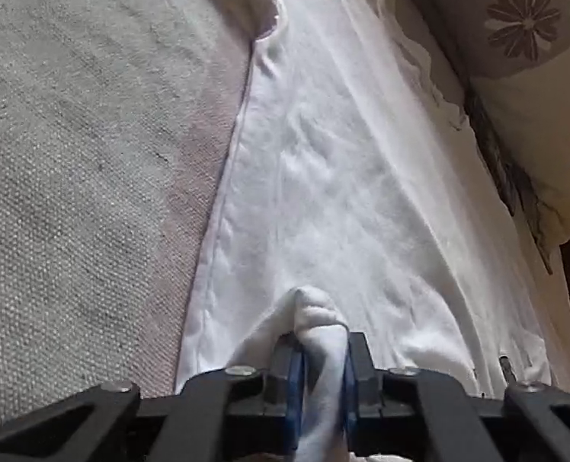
the spot at pixel [40, 439] depth estimate = 3.1 inches
lens-to-spot at pixel [254, 443] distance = 4.1 inches
d(the spot at pixel [387, 69], the spot at pixel [254, 443]) = 14.2 inches
the spot at pixel [412, 122] z distance from camera = 16.5 inches
